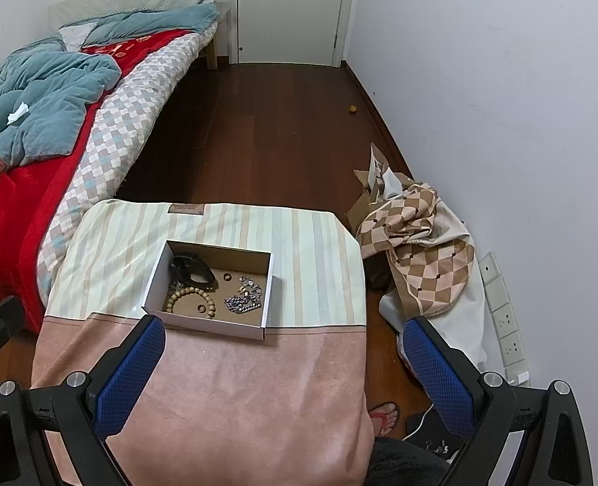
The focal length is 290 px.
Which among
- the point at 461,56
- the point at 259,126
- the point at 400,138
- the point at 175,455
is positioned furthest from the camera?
the point at 259,126

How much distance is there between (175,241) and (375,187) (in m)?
0.741

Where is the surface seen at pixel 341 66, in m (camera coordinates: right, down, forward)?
(0.381, -1.515, 2.116)

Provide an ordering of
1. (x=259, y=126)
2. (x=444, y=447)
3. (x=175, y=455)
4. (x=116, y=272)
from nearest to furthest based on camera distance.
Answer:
(x=175, y=455), (x=116, y=272), (x=444, y=447), (x=259, y=126)

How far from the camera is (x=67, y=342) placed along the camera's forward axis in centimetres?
35.4

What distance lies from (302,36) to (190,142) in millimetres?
1365

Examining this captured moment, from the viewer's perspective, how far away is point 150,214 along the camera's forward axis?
52.8 centimetres

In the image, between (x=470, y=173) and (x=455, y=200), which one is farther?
(x=455, y=200)

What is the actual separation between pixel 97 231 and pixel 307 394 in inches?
19.88

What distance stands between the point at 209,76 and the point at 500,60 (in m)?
1.933

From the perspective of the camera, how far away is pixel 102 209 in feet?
1.672

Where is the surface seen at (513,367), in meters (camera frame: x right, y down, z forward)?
(0.617, 0.357, 0.591)

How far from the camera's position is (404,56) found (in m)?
1.142

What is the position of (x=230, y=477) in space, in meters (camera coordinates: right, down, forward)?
(-0.091, 0.334, 0.296)

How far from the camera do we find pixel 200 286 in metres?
0.454

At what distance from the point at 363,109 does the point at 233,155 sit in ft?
3.143

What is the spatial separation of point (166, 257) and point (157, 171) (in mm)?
976

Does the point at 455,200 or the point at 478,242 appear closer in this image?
the point at 478,242

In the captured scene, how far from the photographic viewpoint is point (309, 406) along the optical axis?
37.3 centimetres

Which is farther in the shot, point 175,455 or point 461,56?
point 461,56

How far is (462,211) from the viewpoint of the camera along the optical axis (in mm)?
893

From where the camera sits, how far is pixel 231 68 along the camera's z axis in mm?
1938

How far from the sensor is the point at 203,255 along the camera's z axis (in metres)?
0.449
